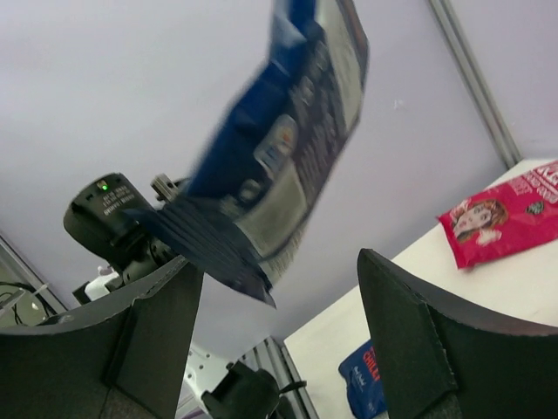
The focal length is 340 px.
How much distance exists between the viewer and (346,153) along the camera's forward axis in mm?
759

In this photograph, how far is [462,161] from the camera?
826mm

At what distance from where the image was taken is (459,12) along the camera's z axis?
73.1 centimetres

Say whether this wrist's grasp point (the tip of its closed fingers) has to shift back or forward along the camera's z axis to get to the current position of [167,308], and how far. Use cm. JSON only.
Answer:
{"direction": "back", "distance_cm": 4.5}

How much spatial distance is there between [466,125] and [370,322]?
2.758 ft

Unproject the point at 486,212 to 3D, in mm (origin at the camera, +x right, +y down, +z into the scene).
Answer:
(376, -1, 622)

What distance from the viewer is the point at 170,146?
68.0cm

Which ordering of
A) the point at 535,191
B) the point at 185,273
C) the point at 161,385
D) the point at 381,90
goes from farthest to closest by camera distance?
1. the point at 381,90
2. the point at 535,191
3. the point at 185,273
4. the point at 161,385

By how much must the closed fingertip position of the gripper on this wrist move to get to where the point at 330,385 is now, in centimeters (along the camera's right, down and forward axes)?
(7.9, 25.5, 39.3)

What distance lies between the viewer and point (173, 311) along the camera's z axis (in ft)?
0.361

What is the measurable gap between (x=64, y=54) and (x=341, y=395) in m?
0.754

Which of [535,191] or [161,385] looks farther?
[535,191]

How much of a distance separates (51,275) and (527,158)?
3.536ft

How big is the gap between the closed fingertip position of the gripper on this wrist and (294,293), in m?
0.646

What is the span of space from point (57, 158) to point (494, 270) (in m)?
0.799

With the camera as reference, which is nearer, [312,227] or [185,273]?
[185,273]

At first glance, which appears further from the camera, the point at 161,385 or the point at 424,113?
the point at 424,113

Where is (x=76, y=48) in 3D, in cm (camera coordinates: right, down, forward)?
(-38.0, -30.3, 62.1)

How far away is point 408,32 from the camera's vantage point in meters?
0.755

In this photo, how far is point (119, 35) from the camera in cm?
63.4

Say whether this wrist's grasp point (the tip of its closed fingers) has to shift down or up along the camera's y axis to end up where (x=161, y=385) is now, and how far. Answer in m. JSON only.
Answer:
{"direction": "down", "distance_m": 0.031}

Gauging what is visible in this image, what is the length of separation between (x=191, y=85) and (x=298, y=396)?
0.600 metres

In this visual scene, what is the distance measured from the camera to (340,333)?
2.110 ft

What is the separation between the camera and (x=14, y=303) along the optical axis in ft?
2.078

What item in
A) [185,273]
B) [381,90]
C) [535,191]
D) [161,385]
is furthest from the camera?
[381,90]

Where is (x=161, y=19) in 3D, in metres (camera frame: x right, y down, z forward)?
(-0.231, -0.370, 0.647)

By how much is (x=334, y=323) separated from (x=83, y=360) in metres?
0.666
